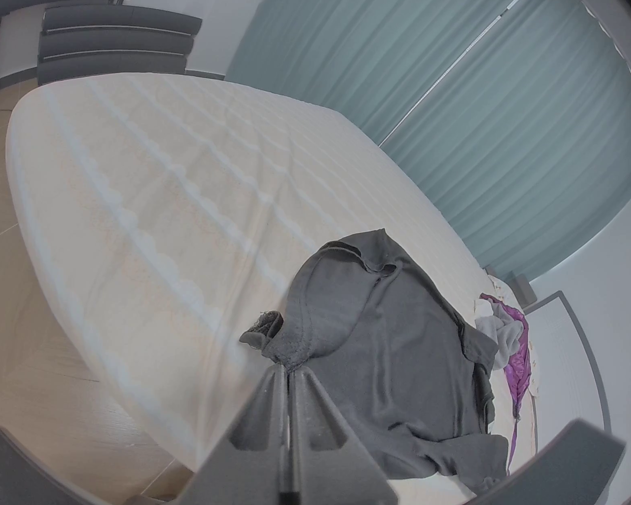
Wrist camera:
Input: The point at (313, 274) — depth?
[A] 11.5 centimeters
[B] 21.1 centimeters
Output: [B] 21.1 centimeters
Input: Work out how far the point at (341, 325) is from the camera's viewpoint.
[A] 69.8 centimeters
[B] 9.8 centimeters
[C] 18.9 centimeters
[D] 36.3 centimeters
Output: [C] 18.9 centimeters
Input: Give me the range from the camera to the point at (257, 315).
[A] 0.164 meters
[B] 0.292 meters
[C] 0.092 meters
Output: [A] 0.164 meters
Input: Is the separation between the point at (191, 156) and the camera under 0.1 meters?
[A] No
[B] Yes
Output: [A] No
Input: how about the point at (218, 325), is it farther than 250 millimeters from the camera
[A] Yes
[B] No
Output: [B] No
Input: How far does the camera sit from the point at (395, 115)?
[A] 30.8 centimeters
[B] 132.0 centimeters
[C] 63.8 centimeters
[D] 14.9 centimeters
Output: [B] 132.0 centimeters
